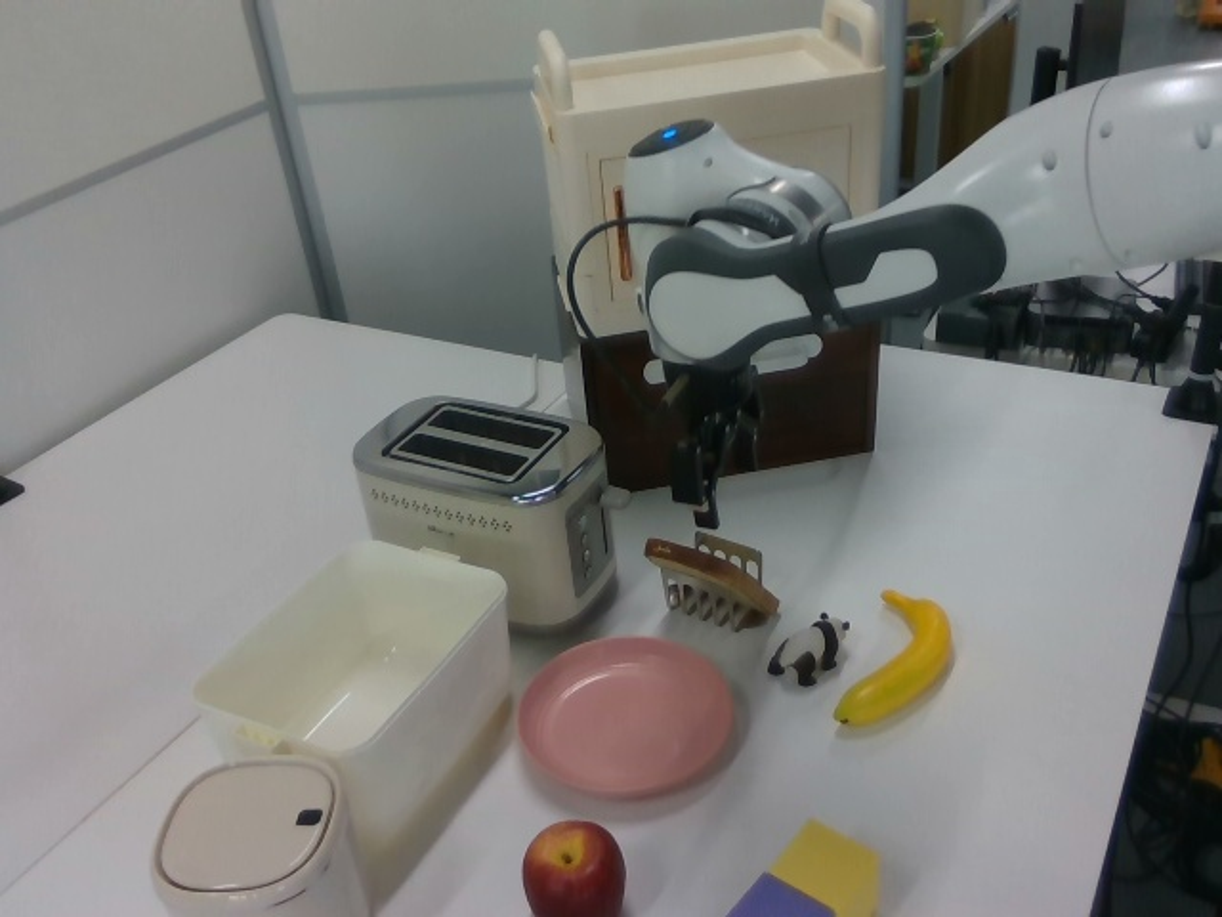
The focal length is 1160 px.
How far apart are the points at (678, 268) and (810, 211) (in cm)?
11.7
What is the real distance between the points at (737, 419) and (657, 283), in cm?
25.7
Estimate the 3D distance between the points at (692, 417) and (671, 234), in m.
0.174
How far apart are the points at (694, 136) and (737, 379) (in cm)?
21.0
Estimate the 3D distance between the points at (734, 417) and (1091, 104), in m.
0.440
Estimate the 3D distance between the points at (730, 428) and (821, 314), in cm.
27.4
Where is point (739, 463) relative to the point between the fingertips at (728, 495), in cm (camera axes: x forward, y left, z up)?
2.9, -1.4, 3.0
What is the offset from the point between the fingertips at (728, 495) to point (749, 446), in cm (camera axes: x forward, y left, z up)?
1.0, -2.1, 4.6
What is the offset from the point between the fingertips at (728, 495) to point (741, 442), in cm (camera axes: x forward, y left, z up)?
1.2, -1.4, 5.0
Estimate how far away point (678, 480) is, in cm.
99.5
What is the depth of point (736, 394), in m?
0.980
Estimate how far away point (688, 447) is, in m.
0.977
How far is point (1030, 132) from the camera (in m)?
0.673
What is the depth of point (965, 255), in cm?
68.3
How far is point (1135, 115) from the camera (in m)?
0.630
